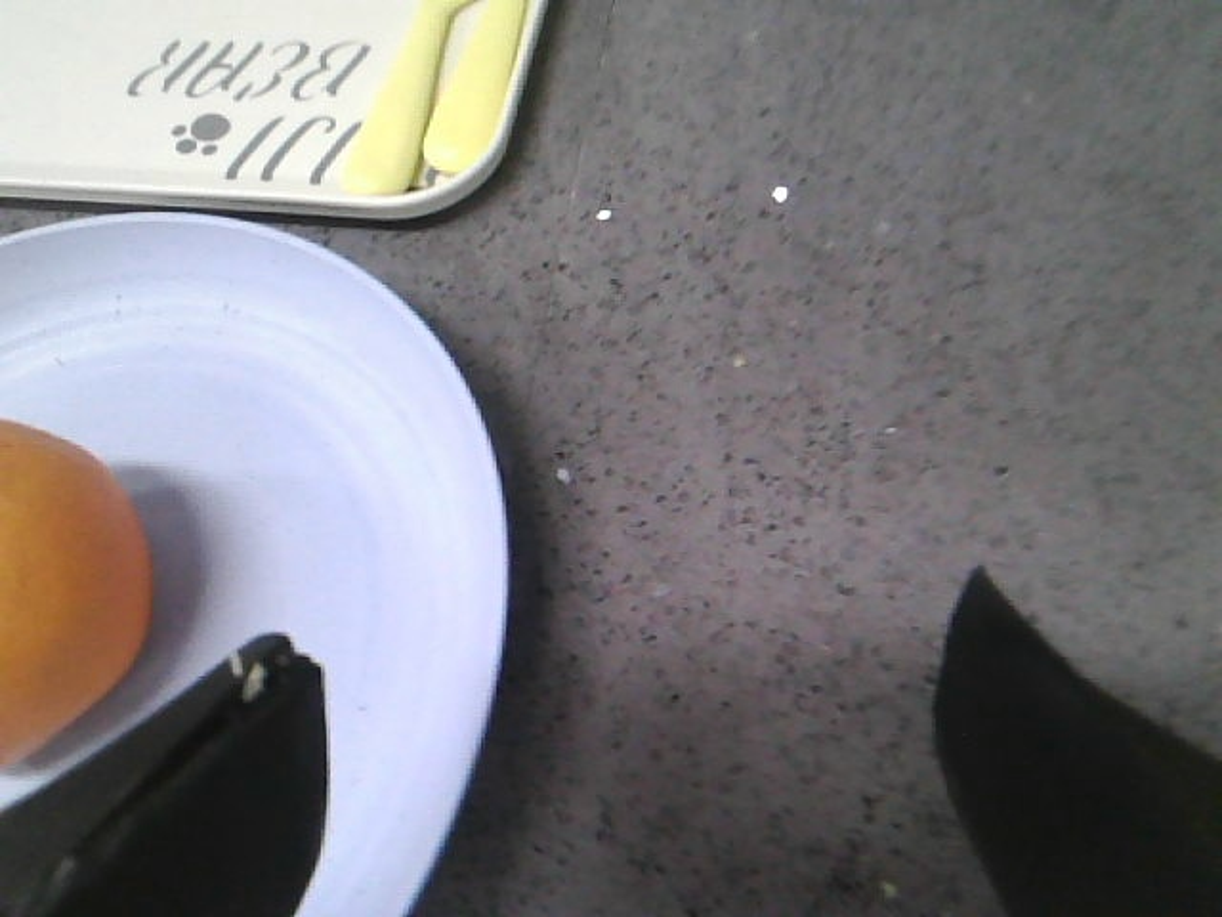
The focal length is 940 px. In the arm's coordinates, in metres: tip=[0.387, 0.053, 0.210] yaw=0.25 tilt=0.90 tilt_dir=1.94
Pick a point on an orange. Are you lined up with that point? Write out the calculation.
Orange: at (73, 549)
Spot straight below the gripper: (696, 819)
Gap right in the image ~ -0.122 m
Gap up in the image ~ 0.049 m
Image right, in the arm's axes = (cos(yaw), sin(yaw)) = (cos(0.25), sin(0.25)) = (0.969, 0.247)
Image up, in the arm's axes = (-sin(yaw), cos(yaw)) = (-0.247, 0.969)
Move = gap right * image right + gap up * image up = -0.122 * (0.969, 0.247) + 0.049 * (-0.247, 0.969) = (-0.130, 0.017) m
Target = tip + move = (0.387, 0.053) + (-0.130, 0.017) = (0.257, 0.070) m
Distance to move = sqrt((-0.130)**2 + 0.017**2) = 0.131 m
Lined up (within 0.02 m)? 0.131 >= 0.02, so no
